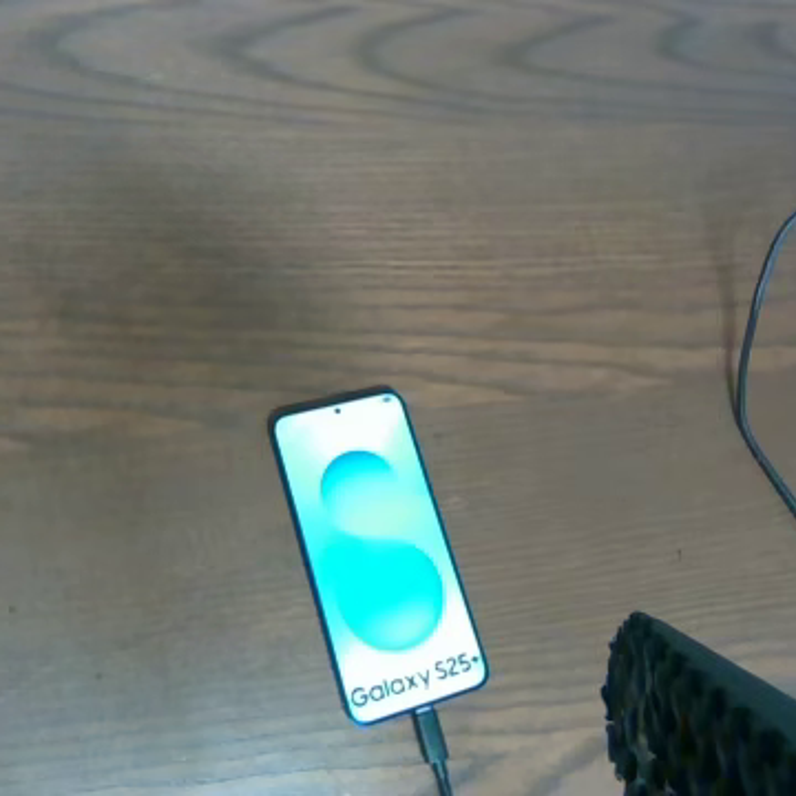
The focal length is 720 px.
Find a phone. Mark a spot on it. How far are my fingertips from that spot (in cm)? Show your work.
Where the fingertips would meet: pixel (290, 653), depth ≈ 9.5 cm
Phone: pixel (376, 556), depth ≈ 36.4 cm
Forward = object depth − fingertip depth = 36.4 − 9.5 = 26.9 cm
Right of the fingertips ≈ 4.1 cm
Down from the fingertips ≈ 4.6 cm
Total distance = √(forward² + right² + down²) = √(26.9² + 4.1² + 4.6²) = 27.6 cm
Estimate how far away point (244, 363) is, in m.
0.391
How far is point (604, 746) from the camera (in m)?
0.364
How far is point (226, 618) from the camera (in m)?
0.349
